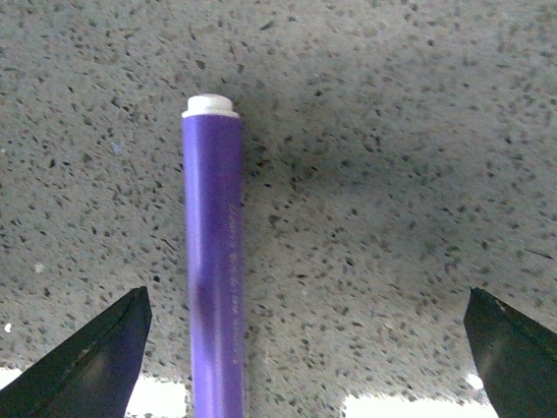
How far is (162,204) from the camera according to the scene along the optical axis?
0.381 feet

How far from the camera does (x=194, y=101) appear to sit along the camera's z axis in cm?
10.2

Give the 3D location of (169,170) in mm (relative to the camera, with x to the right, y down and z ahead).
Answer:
(-32, -11, 115)

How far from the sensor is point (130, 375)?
88mm

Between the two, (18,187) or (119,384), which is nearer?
(119,384)

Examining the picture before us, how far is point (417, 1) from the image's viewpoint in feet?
0.36

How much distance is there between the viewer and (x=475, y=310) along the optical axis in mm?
102

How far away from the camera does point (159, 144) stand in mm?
115

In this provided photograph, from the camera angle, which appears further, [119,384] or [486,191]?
[486,191]

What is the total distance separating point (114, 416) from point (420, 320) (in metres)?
0.09

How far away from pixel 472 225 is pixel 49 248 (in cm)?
12.7

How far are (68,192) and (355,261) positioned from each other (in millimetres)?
89

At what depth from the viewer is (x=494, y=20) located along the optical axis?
109mm

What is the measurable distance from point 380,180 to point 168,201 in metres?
0.06

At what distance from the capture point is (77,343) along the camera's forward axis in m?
0.07

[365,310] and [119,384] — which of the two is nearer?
[119,384]

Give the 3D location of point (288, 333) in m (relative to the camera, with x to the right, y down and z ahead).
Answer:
(0.003, 0.038, 0.118)

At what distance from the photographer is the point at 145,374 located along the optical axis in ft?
0.40

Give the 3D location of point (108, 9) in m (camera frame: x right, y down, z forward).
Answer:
(-0.049, -0.058, 0.113)
